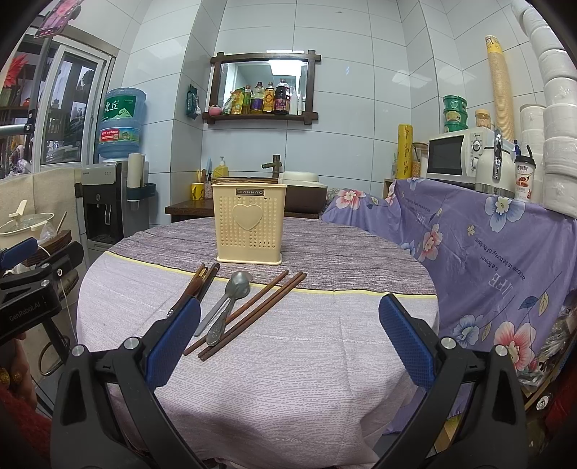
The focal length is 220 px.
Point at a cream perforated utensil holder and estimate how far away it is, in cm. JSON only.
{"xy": [249, 226], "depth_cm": 42.2}
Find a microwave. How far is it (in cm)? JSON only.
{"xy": [454, 155], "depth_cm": 76.1}
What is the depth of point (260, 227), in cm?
42.5
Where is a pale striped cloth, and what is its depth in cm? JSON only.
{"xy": [289, 361], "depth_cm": 20.2}
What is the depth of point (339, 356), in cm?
20.8
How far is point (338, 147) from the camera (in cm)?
139.7
